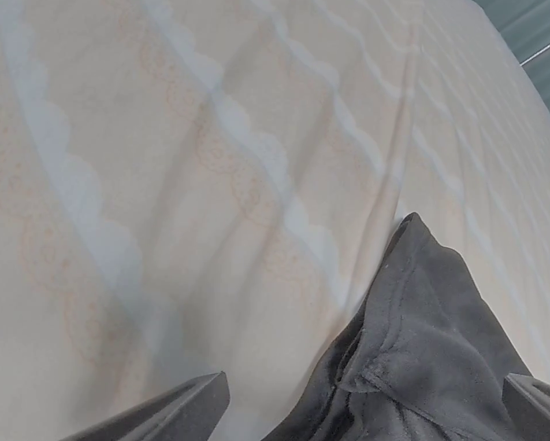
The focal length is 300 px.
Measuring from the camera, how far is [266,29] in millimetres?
186

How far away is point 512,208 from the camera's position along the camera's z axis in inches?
10.39

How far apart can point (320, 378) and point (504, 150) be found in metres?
0.381

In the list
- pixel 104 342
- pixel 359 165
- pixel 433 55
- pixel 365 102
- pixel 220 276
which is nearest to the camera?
pixel 104 342

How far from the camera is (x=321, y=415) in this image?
0.102m

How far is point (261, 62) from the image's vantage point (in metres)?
0.171

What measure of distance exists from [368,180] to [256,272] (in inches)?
3.63

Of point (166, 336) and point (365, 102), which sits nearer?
point (166, 336)

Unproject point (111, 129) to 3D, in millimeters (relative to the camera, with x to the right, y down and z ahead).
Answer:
(-68, -37, 119)

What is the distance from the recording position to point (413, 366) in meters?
0.115

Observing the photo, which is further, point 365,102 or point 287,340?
point 365,102

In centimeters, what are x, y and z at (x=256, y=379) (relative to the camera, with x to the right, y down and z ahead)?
(-0.9, 5.9, 10.6)

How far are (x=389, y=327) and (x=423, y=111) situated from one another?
0.691 ft

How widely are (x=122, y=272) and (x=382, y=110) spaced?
0.197m

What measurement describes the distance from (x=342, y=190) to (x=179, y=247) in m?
0.090

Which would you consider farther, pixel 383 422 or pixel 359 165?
pixel 359 165

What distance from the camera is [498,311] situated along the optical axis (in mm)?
188

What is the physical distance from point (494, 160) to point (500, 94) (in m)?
0.258

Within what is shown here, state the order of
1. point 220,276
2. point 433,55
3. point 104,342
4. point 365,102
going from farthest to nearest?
point 433,55 → point 365,102 → point 220,276 → point 104,342

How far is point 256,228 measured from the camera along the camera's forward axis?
0.427ft

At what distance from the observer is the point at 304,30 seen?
20.6cm

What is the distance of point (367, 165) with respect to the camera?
0.178 metres

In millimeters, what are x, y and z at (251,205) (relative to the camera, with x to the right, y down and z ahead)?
(-10, -6, 133)
